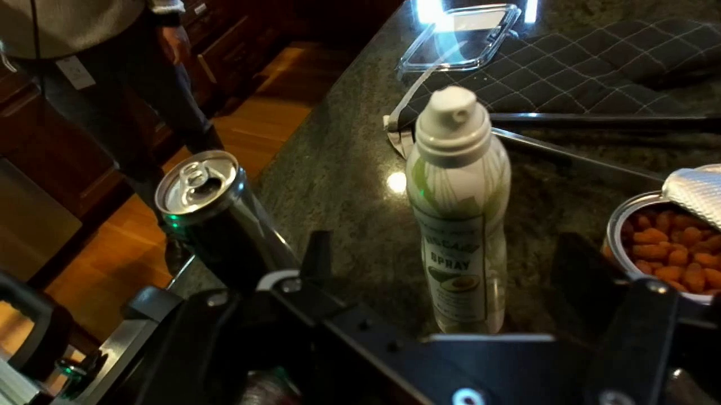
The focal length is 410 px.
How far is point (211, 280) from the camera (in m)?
0.410
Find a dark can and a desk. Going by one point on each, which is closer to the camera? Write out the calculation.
Dark can: pixel (236, 242), depth ≈ 27.3 cm
Desk: pixel (349, 163), depth ≈ 47.5 cm
Comparison: 27.3 < 47.5
Answer: dark can
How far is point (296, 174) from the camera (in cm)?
48.4
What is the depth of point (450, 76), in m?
0.513
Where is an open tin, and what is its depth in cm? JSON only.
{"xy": [614, 230], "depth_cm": 28.6}
